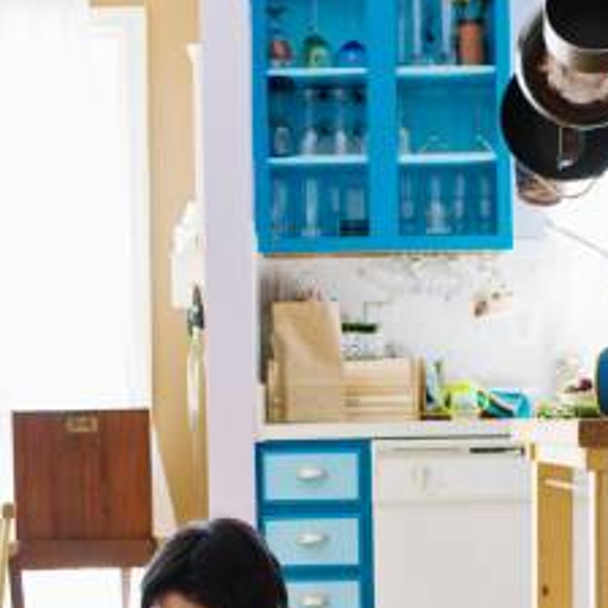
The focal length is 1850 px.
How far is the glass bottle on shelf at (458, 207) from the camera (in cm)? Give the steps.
Edge pixels: (460, 172), (459, 235)
Physical size ≈ 20.2 cm
Size in the image = √((460 − 459)² + (235 − 172)²) = 63 px
Depth = focal length × physical size / size in the image = 1850 × 20.2 / 63 = 593.2 cm
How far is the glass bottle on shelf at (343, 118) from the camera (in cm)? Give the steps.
Edge pixels: (343, 88), (343, 156)
Physical size ≈ 21.4 cm
Size in the image = 156 − 88 = 68 px
Depth = focal length × physical size / size in the image = 1850 × 21.4 / 68 = 582.2 cm
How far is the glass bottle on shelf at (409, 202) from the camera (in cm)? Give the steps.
Edge pixels: (410, 172), (409, 232)
Physical size ≈ 19.3 cm
Size in the image = √((410 − 409)² + (232 − 172)²) = 60 px
Depth = focal length × physical size / size in the image = 1850 × 19.3 / 60 = 595.1 cm
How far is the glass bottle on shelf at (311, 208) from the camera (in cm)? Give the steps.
Edge pixels: (313, 178), (310, 239)
Physical size ≈ 19.5 cm
Size in the image = √((313 − 310)² + (239 − 178)²) = 61 px
Depth = focal length × physical size / size in the image = 1850 × 19.5 / 61 = 591.4 cm
